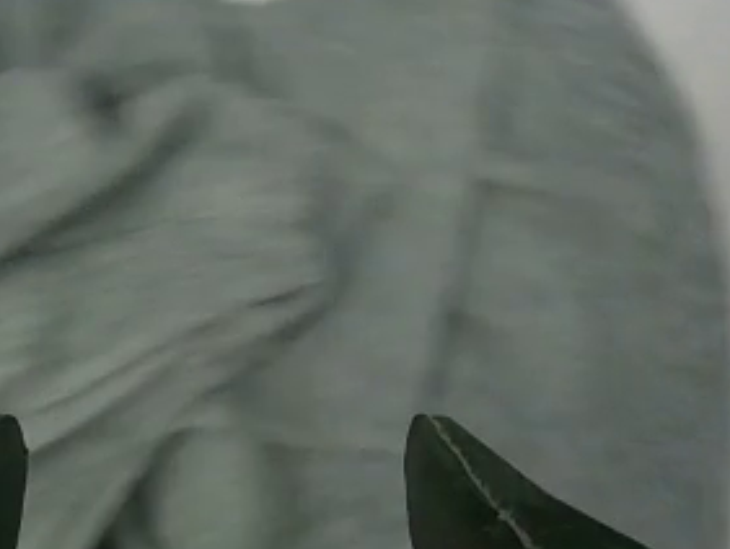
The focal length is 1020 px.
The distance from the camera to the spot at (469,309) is 0.253m.
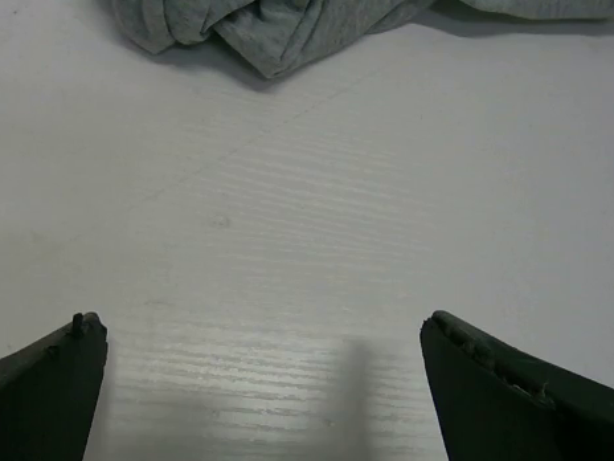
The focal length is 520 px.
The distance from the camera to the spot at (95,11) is 0.206m.
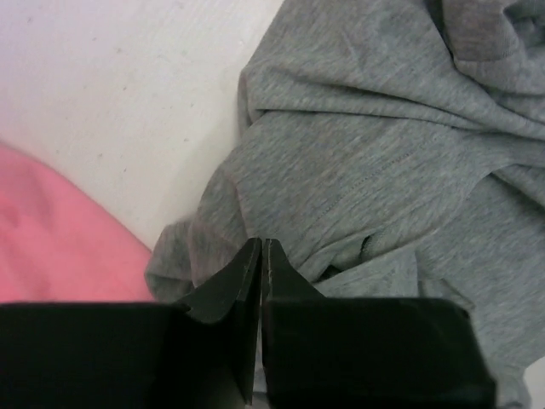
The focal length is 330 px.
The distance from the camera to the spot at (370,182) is 0.148m.
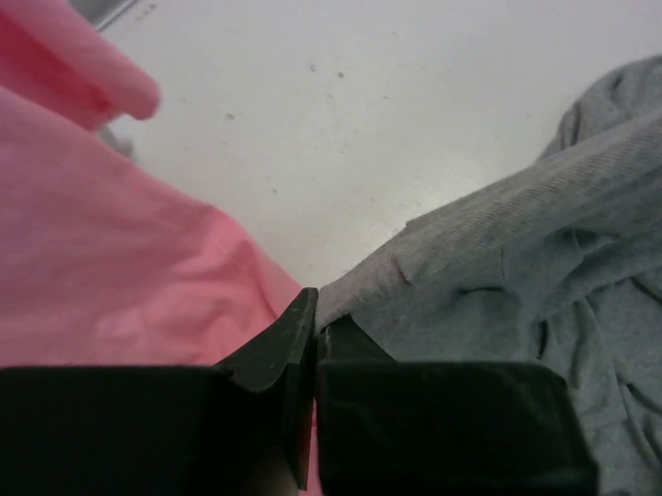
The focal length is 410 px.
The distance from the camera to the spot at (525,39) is 0.371m.
